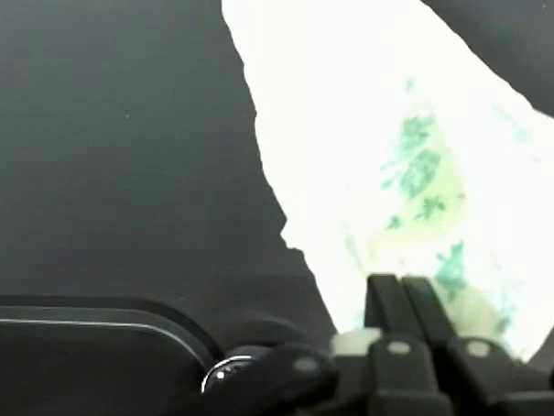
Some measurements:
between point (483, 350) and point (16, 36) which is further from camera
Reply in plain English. Point (16, 36), by depth.
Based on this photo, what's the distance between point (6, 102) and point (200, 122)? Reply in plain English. 14.7 cm
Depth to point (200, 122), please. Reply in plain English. It's roughly 45.3 cm from the lens.
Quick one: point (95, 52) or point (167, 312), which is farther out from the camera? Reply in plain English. point (167, 312)
